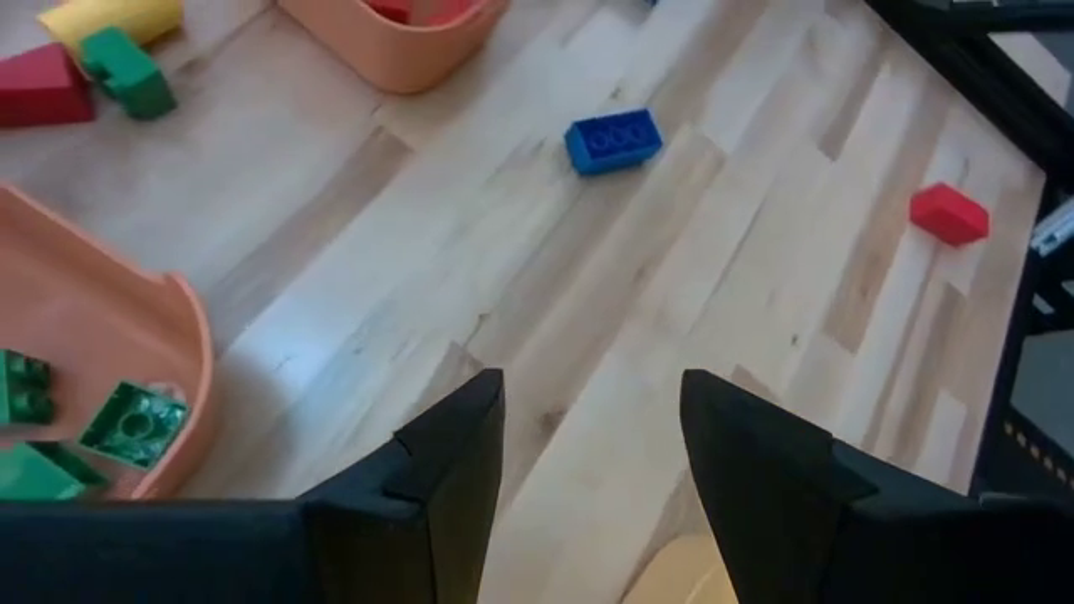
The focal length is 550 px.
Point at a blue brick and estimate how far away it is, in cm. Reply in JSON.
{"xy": [613, 141], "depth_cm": 38.0}
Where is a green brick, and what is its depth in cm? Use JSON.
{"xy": [121, 67], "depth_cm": 27.3}
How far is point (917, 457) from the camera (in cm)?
42.6
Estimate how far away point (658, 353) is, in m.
0.37
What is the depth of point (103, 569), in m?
0.04
